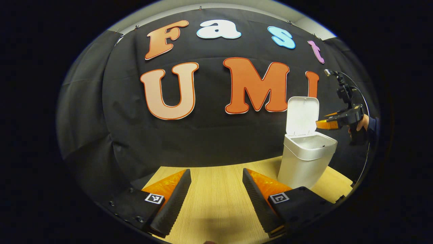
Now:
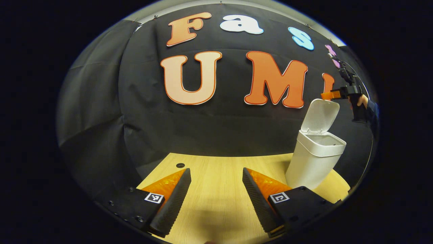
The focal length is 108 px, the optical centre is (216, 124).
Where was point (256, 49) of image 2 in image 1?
[234, 56]
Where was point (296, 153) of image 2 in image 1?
[284, 157]
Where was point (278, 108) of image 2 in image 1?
[261, 114]
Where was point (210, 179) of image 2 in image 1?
[202, 190]
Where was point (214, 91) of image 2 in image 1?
[194, 104]
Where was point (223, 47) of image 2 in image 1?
[200, 57]
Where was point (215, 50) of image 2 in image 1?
[192, 61]
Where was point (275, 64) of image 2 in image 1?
[254, 69]
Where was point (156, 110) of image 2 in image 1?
[141, 126]
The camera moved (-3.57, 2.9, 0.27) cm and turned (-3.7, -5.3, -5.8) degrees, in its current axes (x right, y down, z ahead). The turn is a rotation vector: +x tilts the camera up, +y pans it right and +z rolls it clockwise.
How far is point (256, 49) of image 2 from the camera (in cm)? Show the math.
Match in image 1: (234, 56)
Lens distortion: too large to triangulate
Depth by eye ≈ 38.4 cm
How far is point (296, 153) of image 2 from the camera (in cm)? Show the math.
Match in image 1: (284, 157)
Lens distortion: too large to triangulate
Depth by eye ≈ 38.8 cm
